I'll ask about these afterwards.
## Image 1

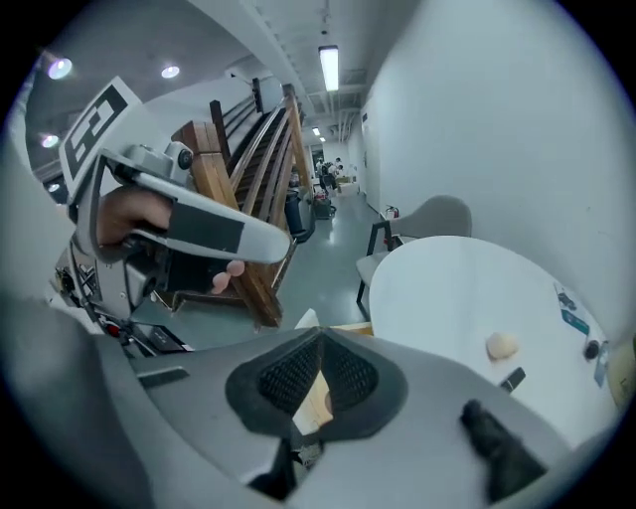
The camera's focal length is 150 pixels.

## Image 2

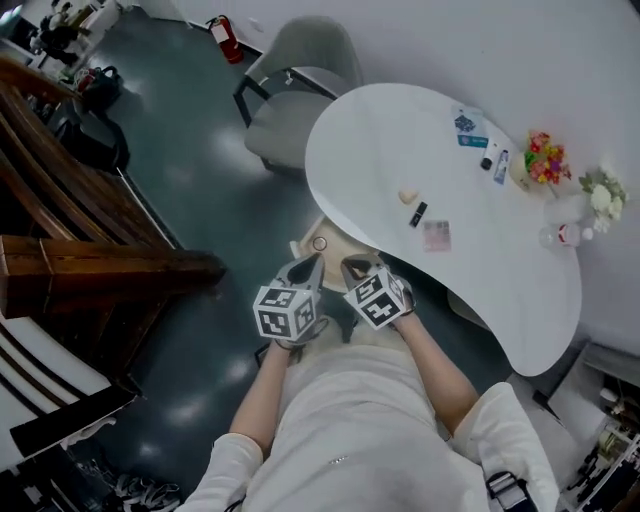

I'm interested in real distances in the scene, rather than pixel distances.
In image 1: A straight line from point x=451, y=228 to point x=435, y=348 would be 708mm long.
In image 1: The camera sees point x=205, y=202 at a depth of 70mm.
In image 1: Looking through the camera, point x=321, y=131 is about 3421mm away.
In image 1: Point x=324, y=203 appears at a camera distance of 2687mm.
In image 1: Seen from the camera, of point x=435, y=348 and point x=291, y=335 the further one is point x=435, y=348.
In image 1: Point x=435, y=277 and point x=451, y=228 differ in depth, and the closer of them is point x=435, y=277.
